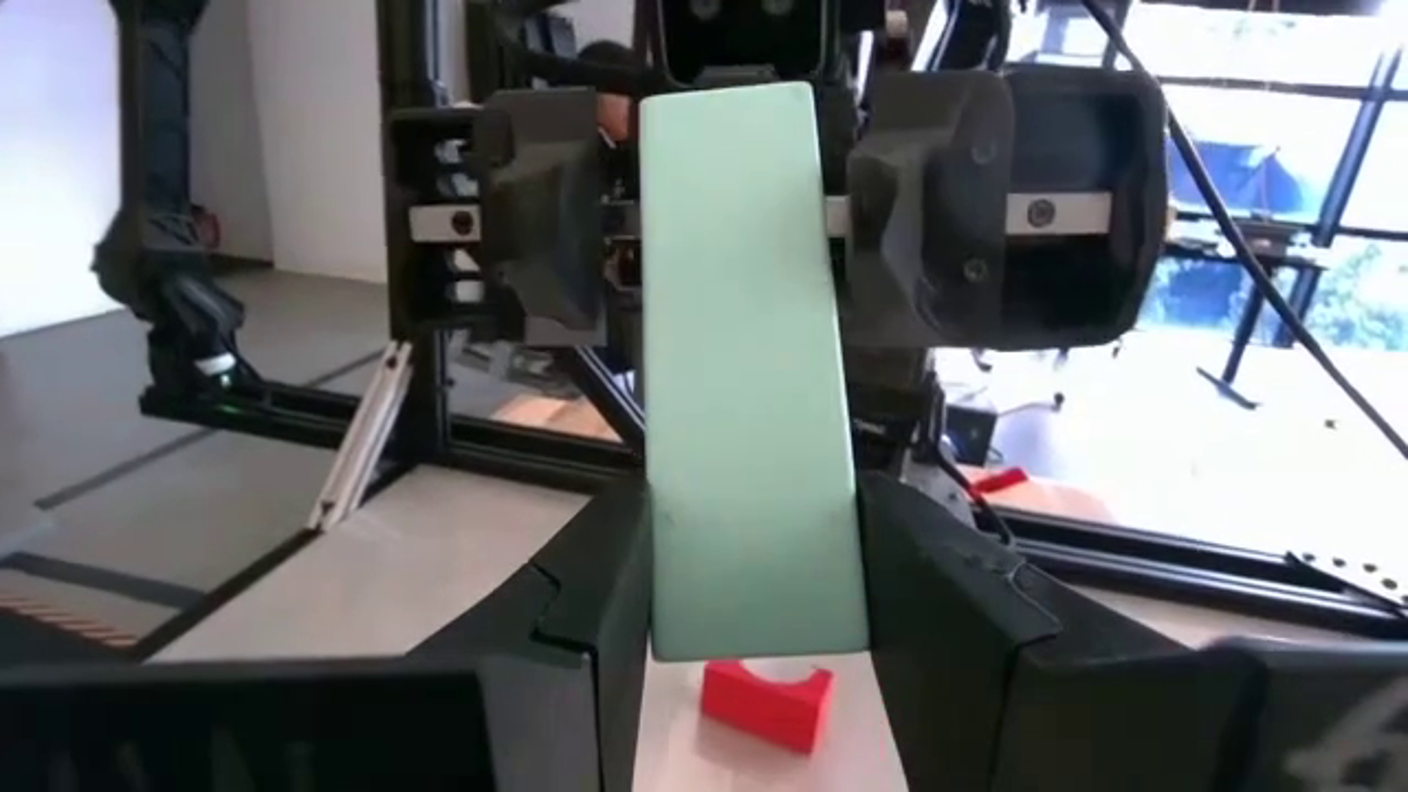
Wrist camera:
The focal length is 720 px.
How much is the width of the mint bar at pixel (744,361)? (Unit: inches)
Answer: approximately 1.2 in
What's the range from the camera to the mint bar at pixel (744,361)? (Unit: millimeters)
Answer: approximately 107 mm
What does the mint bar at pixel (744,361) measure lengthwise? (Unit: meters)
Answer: approximately 0.088 m
